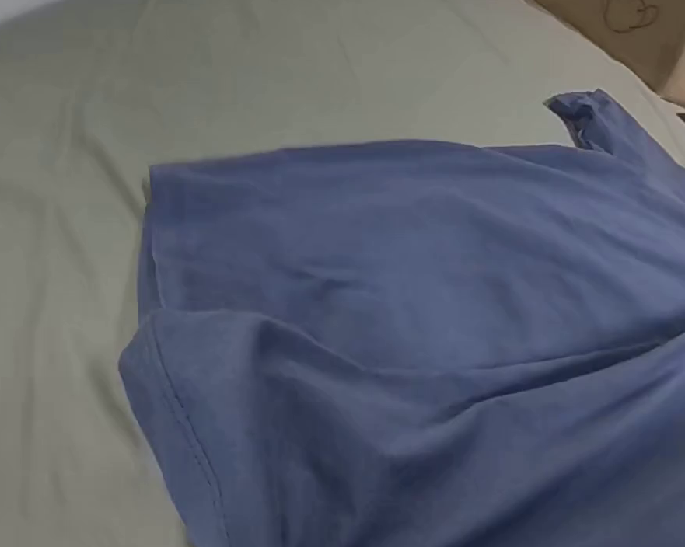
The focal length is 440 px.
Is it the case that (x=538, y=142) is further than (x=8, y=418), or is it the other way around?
(x=538, y=142)

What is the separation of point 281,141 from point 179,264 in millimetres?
156

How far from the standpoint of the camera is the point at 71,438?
196 millimetres

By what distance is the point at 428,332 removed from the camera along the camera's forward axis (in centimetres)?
23.4

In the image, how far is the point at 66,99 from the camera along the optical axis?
40.7cm

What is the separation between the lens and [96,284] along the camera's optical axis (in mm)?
258

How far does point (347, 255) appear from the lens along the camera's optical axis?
0.27 metres

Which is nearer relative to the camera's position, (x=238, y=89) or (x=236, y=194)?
(x=236, y=194)

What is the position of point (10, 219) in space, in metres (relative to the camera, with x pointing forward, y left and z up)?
(0.292, 0.259, 0.062)

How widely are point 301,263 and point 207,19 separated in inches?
19.03

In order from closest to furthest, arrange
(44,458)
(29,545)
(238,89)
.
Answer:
(29,545) < (44,458) < (238,89)

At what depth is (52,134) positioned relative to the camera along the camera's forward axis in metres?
0.36

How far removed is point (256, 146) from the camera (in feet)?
1.17

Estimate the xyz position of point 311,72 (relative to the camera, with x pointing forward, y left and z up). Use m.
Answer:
(0.446, 0.024, 0.214)

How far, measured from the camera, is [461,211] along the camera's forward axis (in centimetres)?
30.3

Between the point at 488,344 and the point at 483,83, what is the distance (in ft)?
1.22

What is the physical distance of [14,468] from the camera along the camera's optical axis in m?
0.18

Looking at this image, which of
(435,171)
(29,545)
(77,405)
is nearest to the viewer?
(29,545)

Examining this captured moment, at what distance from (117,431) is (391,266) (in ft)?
0.60

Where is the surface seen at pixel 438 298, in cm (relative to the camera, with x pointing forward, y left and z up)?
(25.3, -5.5, -1.3)

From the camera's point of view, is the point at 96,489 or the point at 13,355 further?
the point at 13,355

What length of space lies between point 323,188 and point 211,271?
10.3cm

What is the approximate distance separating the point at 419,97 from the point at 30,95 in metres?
0.43
